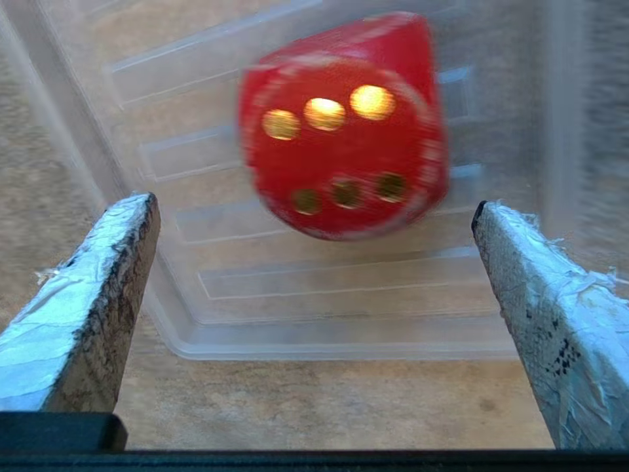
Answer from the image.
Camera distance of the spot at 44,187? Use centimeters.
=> 19.9
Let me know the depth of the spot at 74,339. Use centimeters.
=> 7.5
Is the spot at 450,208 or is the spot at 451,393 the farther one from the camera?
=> spot at 451,393
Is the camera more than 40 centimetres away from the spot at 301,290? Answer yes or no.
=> No
